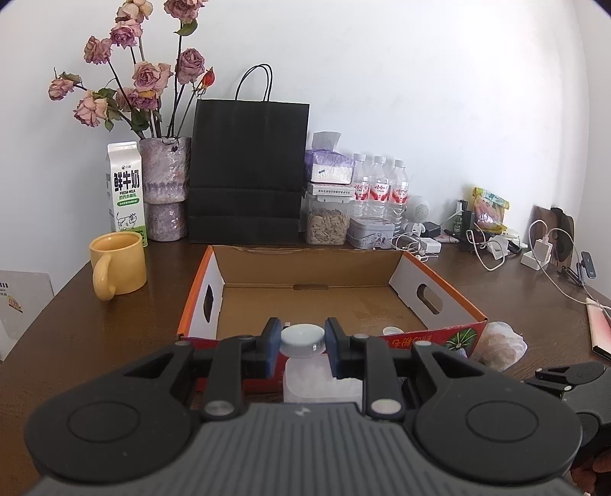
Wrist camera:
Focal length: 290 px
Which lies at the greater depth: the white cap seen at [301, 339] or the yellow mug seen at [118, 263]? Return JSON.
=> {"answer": "yellow mug"}
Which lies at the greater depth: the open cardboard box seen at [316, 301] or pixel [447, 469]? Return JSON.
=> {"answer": "open cardboard box seen at [316, 301]"}
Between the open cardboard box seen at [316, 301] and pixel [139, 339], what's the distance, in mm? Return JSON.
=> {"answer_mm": 264}
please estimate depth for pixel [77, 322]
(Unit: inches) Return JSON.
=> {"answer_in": 11.8}
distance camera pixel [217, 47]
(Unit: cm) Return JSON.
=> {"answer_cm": 55.5}
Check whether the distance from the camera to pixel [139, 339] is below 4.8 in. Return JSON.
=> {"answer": false}
